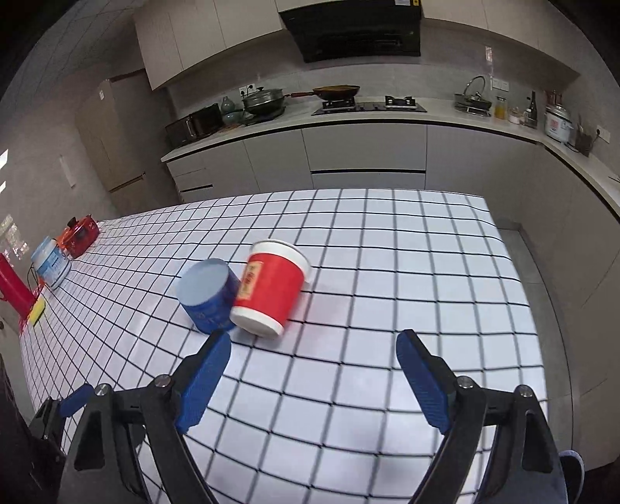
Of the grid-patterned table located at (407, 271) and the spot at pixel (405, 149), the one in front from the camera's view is the grid-patterned table located at (407, 271).
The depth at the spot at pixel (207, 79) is 58.6 inches.
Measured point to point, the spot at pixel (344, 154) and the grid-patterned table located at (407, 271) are 51.6 inches apart.
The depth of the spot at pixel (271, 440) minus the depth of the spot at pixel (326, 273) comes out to -4.7 inches.
